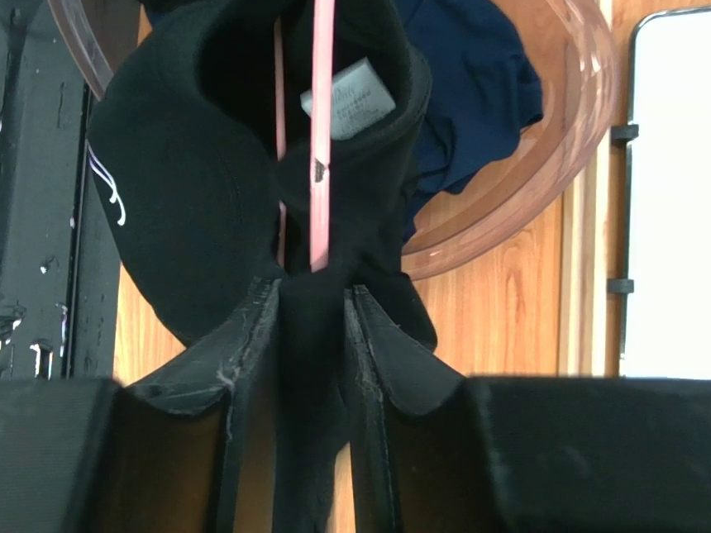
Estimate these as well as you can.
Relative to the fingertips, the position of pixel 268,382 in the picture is lower.
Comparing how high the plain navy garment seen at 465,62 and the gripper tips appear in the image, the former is higher.
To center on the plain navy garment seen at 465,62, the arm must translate right.
